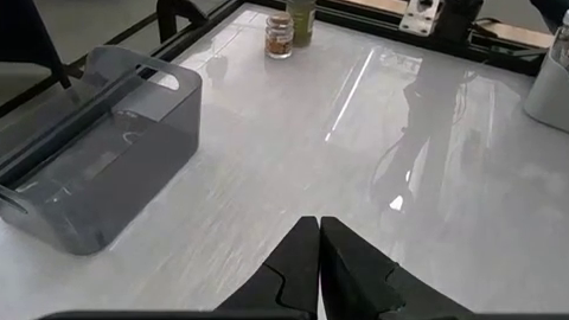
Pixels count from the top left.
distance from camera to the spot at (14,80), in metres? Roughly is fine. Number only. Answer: 1.87
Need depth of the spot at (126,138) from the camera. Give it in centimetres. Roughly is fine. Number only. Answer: 43
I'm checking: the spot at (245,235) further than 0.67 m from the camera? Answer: No.
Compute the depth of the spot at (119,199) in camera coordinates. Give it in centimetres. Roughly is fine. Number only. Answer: 32
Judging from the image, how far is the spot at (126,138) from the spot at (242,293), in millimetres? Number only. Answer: 406
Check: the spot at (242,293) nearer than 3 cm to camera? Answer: No.
